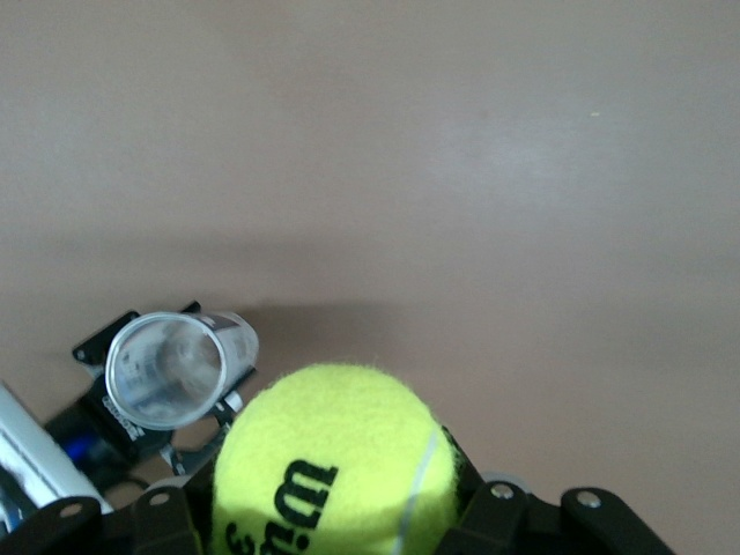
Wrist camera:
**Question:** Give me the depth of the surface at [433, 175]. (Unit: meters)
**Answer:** It's 0.467 meters away.

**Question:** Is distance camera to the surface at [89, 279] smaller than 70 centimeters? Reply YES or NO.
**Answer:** YES

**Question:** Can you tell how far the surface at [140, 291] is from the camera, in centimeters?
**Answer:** That's 49.3 centimeters.

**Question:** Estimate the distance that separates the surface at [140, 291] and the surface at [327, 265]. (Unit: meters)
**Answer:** About 0.211 meters apart.

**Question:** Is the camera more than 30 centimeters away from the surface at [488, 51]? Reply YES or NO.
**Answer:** YES

